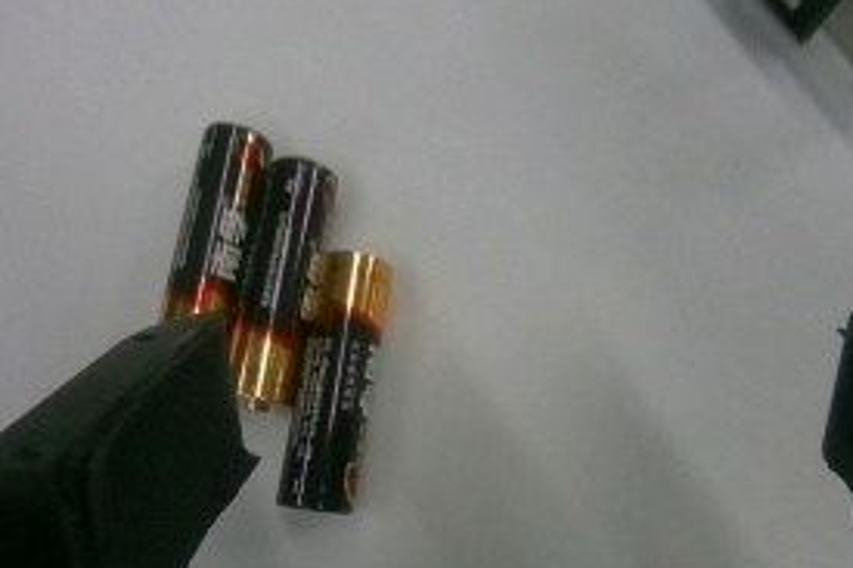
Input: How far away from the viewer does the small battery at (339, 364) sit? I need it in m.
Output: About 0.13 meters
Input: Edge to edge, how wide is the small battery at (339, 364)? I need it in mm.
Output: About 13 millimeters
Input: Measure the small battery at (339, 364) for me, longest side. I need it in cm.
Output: About 5 centimeters
